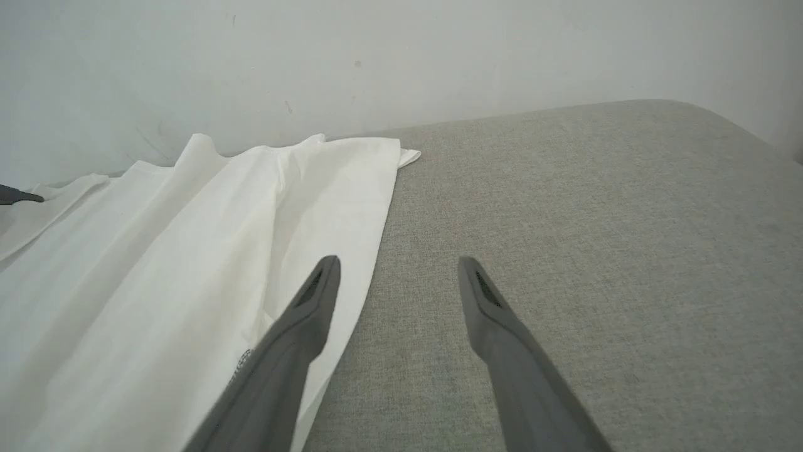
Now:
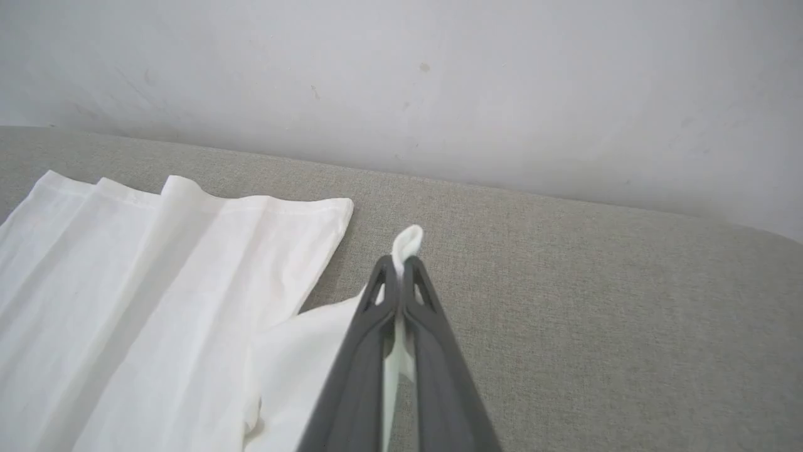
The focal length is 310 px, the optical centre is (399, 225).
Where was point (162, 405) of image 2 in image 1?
[193, 239]
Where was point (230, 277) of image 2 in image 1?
[240, 175]
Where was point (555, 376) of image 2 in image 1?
[496, 163]
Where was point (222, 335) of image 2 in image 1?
[238, 198]
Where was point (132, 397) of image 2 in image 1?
[166, 243]
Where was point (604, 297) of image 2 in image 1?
[523, 129]
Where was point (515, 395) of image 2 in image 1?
[467, 176]
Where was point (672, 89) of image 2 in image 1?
[527, 14]
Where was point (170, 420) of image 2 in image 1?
[200, 244]
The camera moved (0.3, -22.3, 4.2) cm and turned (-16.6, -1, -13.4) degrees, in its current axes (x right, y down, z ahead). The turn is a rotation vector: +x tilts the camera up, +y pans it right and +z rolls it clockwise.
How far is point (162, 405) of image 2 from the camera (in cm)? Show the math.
Match in image 1: (193, 239)
Lens distortion: too large to triangulate
Depth by eye: about 20.3 cm
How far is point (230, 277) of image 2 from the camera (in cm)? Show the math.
Match in image 1: (240, 175)
Lens distortion: small
Corrected for the turn = (240, 175) rotated by (16.6, 1, 13.4) degrees = (258, 36)
Disparity in y = 36 - 277 = -241 px
Pixels from centre = 36 - 225 = -189 px
Depth = (focal length * move down - pixels from centre * move ahead) / disparity = (310 * (-22.3) - (-189) * 4.2) / (-241) = (-6913 - (-793.8)) / (-241) = -6119.2 / (-241) = 25.4 cm
